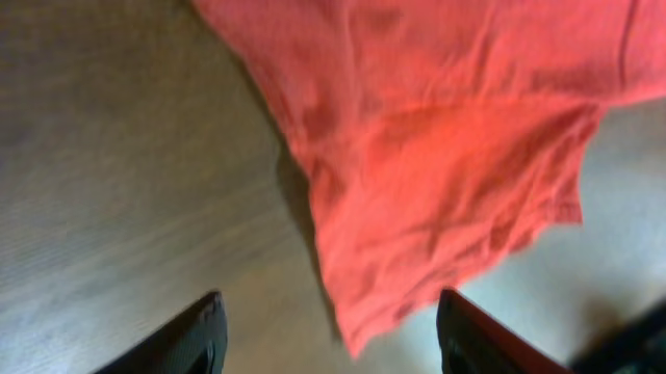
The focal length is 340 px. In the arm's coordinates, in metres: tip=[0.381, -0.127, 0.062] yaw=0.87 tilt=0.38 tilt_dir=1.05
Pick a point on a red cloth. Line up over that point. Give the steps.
Red cloth: at (440, 98)
Spot straight below the gripper: (275, 204)
Gap right in the picture ≈ 0.083 m
Gap up in the picture ≈ 0.046 m
Picture right, in the arm's axes = (cos(yaw), sin(yaw)) = (cos(0.87), sin(0.87)) = (0.645, 0.764)
Picture up, in the arm's axes = (-sin(yaw), cos(yaw)) = (-0.764, 0.645)
Move = gap right × picture right + gap up × picture up = 0.083 × (0.645, 0.764) + 0.046 × (-0.764, 0.645) = (0.018, 0.093) m
New position = tip + move = (0.381, -0.127) + (0.018, 0.093) = (0.399, -0.034) m
Length of the move = √(0.018² + 0.093²) = 0.095 m
Lined up before moving (within 0.02 m)? 0.095 ≥ 0.02, so no
